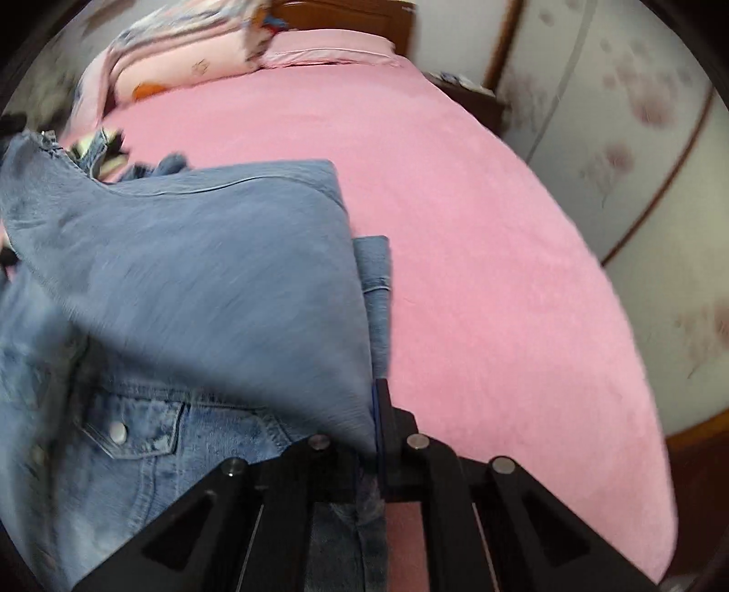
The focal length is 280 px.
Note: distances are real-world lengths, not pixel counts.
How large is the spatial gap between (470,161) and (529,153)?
1.189m

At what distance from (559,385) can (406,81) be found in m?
1.049

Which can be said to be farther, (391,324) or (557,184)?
(557,184)

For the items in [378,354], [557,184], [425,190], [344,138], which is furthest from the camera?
[557,184]

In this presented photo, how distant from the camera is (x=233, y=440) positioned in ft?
0.479

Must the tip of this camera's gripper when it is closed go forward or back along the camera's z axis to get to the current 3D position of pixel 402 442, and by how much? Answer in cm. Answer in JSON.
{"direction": "back", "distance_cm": 4.8}

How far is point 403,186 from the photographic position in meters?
0.324

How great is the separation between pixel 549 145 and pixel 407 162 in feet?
3.968

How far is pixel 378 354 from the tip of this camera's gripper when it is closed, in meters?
0.059

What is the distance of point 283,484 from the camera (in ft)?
0.197

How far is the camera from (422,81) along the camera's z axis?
30.93 inches

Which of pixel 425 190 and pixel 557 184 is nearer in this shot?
pixel 425 190

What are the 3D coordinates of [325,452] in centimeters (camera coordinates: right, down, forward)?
(-1.2, 4.1, 7.5)

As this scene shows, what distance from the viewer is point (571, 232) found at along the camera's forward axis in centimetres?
34.0

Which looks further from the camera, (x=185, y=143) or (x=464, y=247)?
(x=185, y=143)

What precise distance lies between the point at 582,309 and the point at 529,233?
121mm

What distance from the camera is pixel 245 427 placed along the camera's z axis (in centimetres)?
15.2

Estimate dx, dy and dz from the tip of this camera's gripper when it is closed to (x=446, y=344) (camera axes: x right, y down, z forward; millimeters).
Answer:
(61, -13, 75)

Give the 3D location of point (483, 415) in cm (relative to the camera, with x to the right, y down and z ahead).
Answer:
(8.4, 7.2, 17.7)

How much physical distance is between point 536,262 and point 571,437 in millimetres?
197

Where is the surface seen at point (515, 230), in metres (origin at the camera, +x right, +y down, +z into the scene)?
(0.189, -0.106, 0.305)

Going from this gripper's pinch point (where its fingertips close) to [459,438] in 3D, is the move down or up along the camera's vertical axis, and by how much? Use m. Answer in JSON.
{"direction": "down", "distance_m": 0.047}

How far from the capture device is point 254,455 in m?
0.142

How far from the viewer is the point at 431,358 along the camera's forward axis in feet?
0.646

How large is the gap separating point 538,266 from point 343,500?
31.0cm

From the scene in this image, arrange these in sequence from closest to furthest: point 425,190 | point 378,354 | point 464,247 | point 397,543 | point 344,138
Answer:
1. point 397,543
2. point 378,354
3. point 464,247
4. point 425,190
5. point 344,138

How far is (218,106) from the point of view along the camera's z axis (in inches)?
18.73
